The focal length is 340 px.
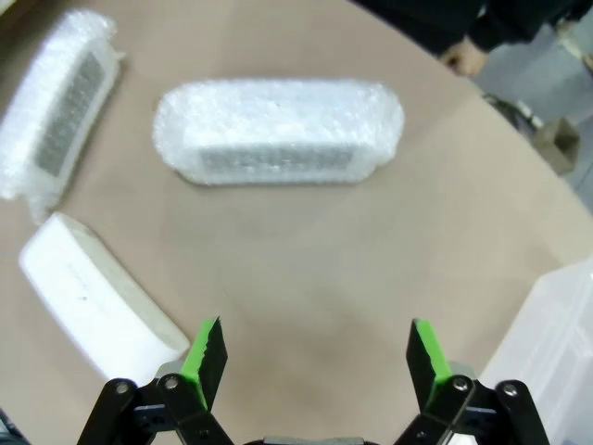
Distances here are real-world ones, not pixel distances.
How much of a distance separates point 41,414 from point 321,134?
353mm

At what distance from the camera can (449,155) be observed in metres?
0.30

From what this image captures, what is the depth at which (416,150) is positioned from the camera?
299mm

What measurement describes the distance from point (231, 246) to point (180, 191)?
64 mm

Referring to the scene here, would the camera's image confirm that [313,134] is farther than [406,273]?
No

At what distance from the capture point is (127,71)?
0.29 meters

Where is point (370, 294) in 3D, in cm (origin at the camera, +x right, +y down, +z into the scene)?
(6.1, 5.4, 27.1)

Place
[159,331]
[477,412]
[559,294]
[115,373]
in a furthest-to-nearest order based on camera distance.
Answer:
[559,294], [159,331], [115,373], [477,412]

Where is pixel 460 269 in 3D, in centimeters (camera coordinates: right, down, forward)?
(15.1, 3.7, 28.3)

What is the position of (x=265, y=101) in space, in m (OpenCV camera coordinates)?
(-0.020, -0.083, 0.208)

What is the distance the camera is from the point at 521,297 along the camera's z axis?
0.934 ft

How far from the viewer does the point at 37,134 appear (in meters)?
0.19

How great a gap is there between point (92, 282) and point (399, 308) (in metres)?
0.24

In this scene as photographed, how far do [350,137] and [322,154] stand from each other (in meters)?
0.02

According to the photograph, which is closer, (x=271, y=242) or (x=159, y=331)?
(x=159, y=331)

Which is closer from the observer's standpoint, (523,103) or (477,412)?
(477,412)

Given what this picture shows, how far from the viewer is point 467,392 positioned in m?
0.08

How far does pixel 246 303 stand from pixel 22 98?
255 millimetres

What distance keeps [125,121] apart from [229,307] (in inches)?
7.69

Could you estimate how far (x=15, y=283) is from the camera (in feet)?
0.78

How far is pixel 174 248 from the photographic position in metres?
0.26

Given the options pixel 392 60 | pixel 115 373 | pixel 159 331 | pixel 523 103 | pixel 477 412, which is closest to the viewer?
pixel 477 412

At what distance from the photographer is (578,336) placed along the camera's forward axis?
0.28m
